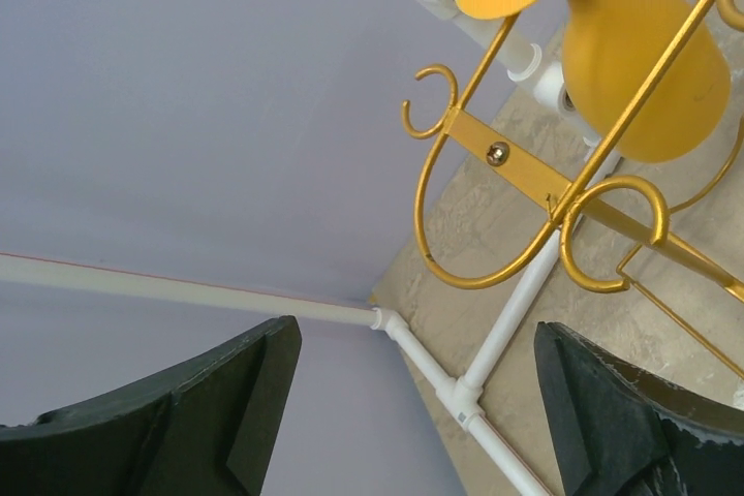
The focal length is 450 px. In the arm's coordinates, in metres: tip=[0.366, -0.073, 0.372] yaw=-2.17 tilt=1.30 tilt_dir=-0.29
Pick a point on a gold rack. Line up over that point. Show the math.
Gold rack: pixel (569, 200)
Where the gripper would land: (730, 370)
Error right in the picture: about 0.049 m (as if seen from straight overhead; perspective puts the point's pixel left of the landing spot)
Error up in the picture: about 0.035 m
Picture right, in the arm's axes = (cos(yaw), sin(yaw)) = (cos(-2.17), sin(-2.17)) = (-0.564, -0.826)
Picture up, in the arm's axes = (-sin(yaw), cos(yaw)) = (0.826, -0.564)
Move = error right * picture right + error up * picture up = 0.049 * (-0.564, -0.826) + 0.035 * (0.826, -0.564) = (0.001, -0.060) m
Target = tip + move = (0.366, -0.073) + (0.001, -0.060) = (0.367, -0.133) m
Distance to move = sqrt(0.001^2 + (-0.060)^2) = 0.060 m
Lined up before the move (within 0.02 m)? 0.060 >= 0.02, so no
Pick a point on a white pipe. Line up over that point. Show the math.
White pipe: pixel (17, 269)
Where the gripper would land: (730, 370)
Error right in the picture: about -0.420 m
Error up in the picture: about 0.083 m
Picture right, in the arm's axes = (cos(yaw), sin(yaw)) = (cos(-2.17), sin(-2.17)) = (-0.564, -0.826)
Picture up, in the arm's axes = (-sin(yaw), cos(yaw)) = (0.826, -0.564)
Move = error right * picture right + error up * picture up = -0.420 * (-0.564, -0.826) + 0.083 * (0.826, -0.564) = (0.305, 0.300) m
Target = tip + move = (0.366, -0.073) + (0.305, 0.300) = (0.671, 0.227) m
Distance to move = sqrt(0.305^2 + 0.300^2) = 0.428 m
Lined up before the move (within 0.02 m)? 0.428 >= 0.02, so no
